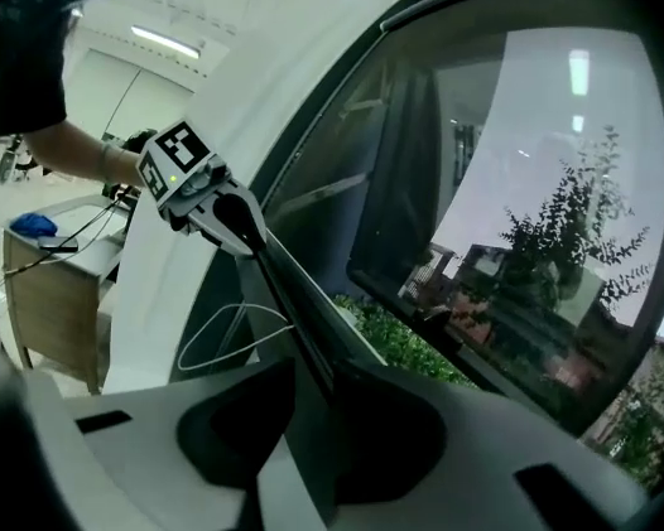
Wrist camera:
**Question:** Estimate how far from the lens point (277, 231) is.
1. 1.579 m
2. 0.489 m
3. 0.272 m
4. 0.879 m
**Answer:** 2. 0.489 m

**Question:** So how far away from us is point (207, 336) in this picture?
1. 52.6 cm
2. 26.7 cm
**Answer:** 1. 52.6 cm

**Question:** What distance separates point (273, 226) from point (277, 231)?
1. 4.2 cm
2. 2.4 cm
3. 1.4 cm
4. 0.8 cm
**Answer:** 2. 2.4 cm

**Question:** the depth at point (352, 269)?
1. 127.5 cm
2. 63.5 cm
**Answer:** 2. 63.5 cm

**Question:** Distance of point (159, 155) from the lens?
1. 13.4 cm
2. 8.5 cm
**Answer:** 1. 13.4 cm

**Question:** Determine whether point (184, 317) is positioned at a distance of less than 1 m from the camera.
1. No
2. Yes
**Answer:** 2. Yes

